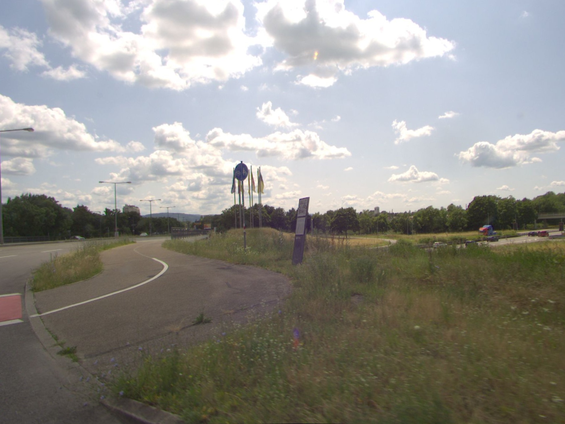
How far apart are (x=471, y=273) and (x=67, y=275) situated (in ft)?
33.1

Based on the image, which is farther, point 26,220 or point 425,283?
point 26,220

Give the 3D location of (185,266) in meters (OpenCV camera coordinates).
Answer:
(-3.08, 1.69, 11.26)

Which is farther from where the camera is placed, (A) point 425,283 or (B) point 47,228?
(B) point 47,228

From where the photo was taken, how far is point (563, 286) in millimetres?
5049

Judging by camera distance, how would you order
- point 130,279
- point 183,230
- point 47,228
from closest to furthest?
point 130,279
point 183,230
point 47,228

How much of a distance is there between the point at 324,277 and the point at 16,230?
79335 millimetres

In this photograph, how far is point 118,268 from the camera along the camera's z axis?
11728 mm

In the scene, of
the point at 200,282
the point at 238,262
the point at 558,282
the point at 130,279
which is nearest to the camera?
the point at 558,282

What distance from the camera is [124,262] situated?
13234 millimetres

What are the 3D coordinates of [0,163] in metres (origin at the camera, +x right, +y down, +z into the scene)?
(-25.84, -4.24, 33.27)

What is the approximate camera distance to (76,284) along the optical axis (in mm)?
9029

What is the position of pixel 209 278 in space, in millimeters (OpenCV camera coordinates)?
(-1830, 1620, 8843)

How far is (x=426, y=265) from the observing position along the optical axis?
7418mm

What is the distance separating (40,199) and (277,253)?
7969 centimetres

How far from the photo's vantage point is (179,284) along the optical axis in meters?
8.29

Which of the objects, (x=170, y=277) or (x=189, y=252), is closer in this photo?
(x=170, y=277)

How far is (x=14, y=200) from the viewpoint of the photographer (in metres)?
67.9

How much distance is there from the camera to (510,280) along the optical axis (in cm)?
576

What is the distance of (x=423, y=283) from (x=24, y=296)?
28.9 ft

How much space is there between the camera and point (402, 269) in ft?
25.8

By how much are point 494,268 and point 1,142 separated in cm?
4095

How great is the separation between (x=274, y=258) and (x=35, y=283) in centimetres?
638
